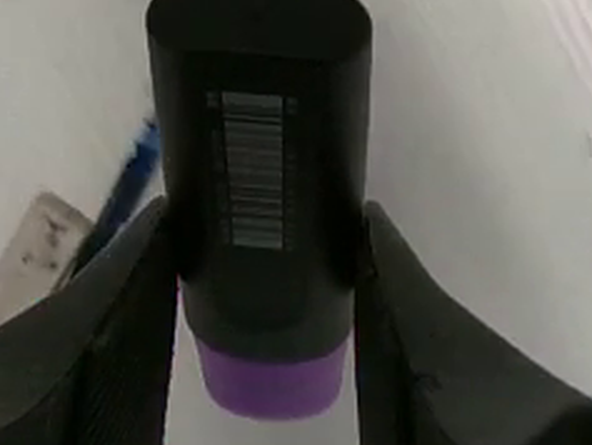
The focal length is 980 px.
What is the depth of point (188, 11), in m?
0.115
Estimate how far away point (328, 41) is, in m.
0.112
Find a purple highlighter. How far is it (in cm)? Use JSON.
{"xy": [256, 58], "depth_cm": 11.0}
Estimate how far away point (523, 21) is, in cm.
29.4
